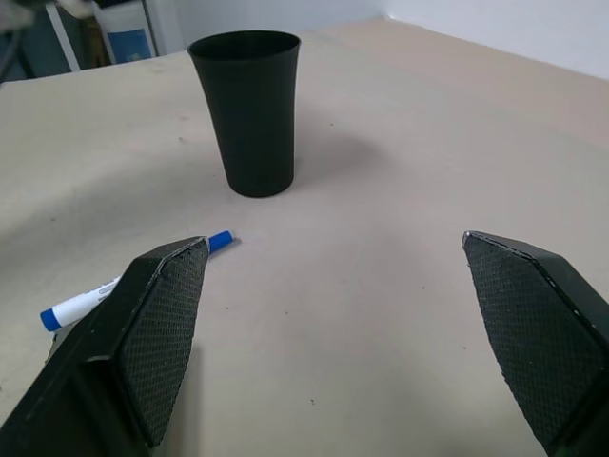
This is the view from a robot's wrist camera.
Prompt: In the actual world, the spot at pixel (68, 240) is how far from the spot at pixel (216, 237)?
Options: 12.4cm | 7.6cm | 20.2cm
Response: 12.4cm

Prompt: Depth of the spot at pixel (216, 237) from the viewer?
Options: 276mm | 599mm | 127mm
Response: 276mm

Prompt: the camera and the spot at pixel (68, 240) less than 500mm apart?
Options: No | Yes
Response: Yes

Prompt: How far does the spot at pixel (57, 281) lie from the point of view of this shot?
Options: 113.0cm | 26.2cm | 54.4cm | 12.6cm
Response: 26.2cm

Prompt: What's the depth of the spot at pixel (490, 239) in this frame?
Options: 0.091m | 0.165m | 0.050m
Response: 0.091m

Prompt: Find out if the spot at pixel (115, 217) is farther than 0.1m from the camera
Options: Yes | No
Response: Yes

